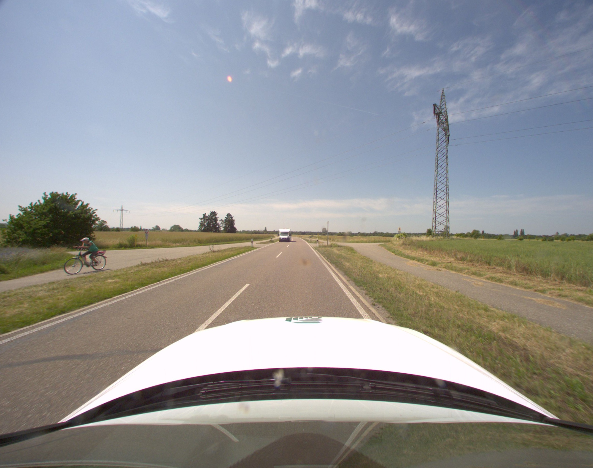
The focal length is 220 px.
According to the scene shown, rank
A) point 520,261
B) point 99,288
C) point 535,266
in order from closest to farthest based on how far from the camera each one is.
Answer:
point 99,288 < point 535,266 < point 520,261

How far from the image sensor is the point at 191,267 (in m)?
10.1

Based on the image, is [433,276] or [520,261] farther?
[520,261]

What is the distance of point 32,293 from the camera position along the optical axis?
20.0 feet

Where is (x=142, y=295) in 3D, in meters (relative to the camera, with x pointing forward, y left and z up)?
(5.74, 4.08, -1.61)

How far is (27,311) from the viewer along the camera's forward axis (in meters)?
4.43

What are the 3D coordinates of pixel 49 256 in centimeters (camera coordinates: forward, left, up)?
(1245, 1406, -135)

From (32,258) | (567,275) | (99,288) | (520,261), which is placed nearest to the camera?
(99,288)

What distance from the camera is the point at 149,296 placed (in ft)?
18.5

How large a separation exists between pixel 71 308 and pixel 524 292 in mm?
11321

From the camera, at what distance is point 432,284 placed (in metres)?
6.58

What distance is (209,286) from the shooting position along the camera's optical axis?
6.67 meters

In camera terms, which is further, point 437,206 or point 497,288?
point 437,206

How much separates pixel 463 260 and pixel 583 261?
14.3 ft

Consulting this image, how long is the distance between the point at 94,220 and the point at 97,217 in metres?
0.55

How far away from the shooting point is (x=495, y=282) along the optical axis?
762 cm

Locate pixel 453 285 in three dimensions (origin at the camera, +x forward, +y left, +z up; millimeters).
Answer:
(6823, -4711, -1617)

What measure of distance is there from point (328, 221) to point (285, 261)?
1319 cm

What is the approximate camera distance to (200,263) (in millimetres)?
11492

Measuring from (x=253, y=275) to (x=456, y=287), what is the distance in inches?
263

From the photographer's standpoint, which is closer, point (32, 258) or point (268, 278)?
point (268, 278)

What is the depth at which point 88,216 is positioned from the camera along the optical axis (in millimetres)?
26761

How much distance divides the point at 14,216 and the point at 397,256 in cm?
3949
